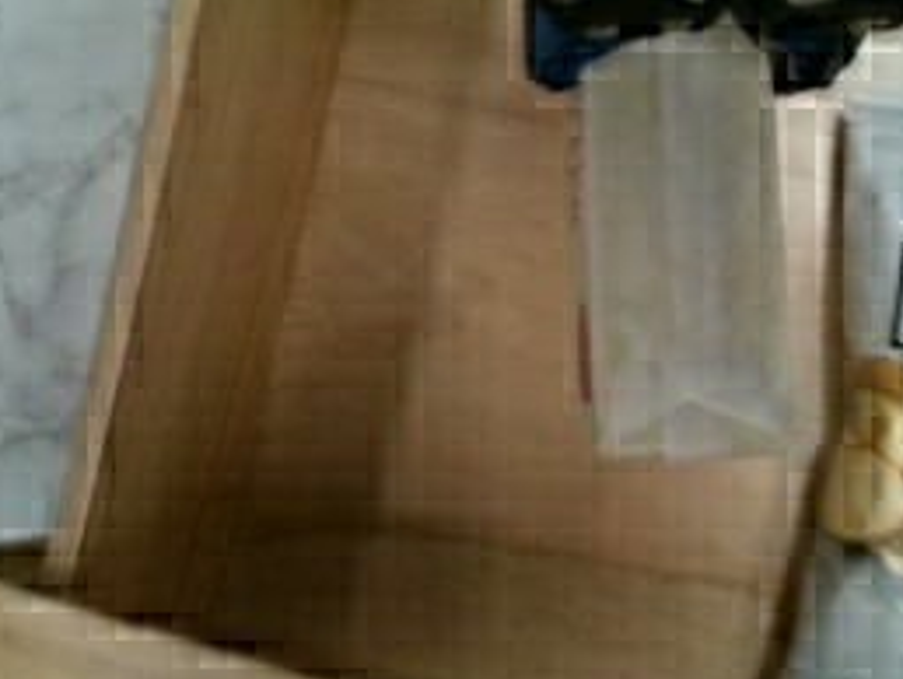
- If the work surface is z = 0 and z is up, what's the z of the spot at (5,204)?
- 0.0 centimetres.
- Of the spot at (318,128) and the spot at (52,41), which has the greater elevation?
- The spot at (318,128).
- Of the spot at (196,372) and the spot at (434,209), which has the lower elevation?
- The spot at (434,209).
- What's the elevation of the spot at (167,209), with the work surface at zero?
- 10.7 centimetres.
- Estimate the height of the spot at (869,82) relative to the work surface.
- 2.7 centimetres.
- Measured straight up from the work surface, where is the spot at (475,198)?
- 2.8 centimetres.
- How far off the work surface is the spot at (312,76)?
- 4.5 centimetres.
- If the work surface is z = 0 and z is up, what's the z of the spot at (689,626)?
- 2.8 centimetres.
